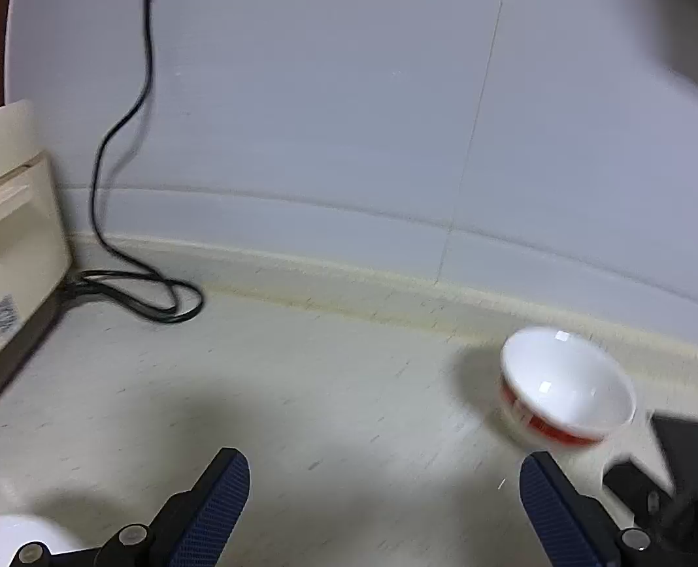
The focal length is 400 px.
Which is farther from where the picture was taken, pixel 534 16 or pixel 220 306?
pixel 220 306

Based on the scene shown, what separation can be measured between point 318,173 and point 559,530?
0.313m

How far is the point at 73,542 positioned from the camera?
164 millimetres

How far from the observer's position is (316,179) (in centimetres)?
33.8

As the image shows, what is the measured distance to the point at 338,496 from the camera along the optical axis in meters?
0.223

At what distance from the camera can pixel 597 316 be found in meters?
0.345

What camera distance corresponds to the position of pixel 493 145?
29.5 cm

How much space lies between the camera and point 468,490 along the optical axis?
231 mm

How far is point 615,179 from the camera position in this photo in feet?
0.924

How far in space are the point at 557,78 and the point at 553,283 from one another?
7.34 inches

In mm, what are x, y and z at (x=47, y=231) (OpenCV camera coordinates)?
(-265, -57, 281)

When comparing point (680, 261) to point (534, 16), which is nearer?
point (534, 16)

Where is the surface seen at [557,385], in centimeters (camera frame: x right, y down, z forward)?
(16.7, 7.8, 28.5)

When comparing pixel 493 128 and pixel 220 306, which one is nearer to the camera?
pixel 493 128

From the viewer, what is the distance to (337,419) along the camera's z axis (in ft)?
0.914

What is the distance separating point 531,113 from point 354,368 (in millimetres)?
254

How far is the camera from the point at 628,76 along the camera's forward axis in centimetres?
23.8

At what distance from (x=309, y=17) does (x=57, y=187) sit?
0.339 metres

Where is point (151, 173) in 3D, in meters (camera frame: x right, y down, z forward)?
(-0.196, -0.115, 0.358)

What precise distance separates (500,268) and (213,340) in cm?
26.3
